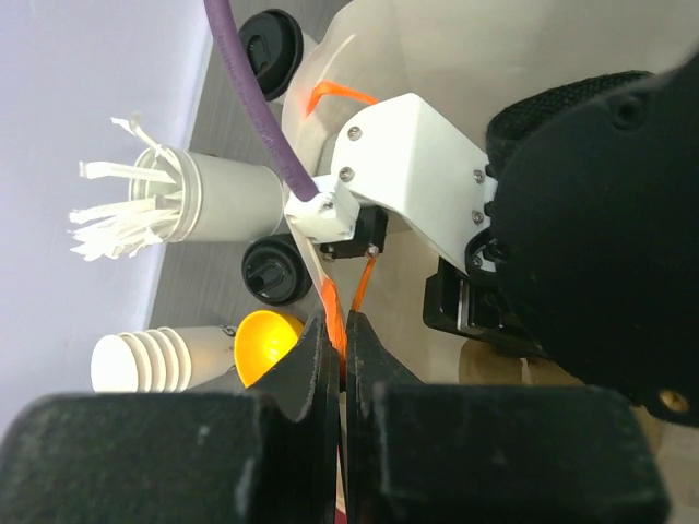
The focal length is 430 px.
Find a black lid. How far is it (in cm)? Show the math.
Pixel: (275, 273)
Opposite edges: (259, 241), (288, 303)
Size in pixels = √((288 − 259)² + (303 − 241)²) = 68 px
Actual size ≈ 8.4 cm
Distance from the camera = focal length × actual size / size in pixels = 430 × 8.4 / 68 = 53.1 cm
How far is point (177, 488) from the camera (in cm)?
3.0
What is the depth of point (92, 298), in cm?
69.2
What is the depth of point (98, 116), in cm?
59.3
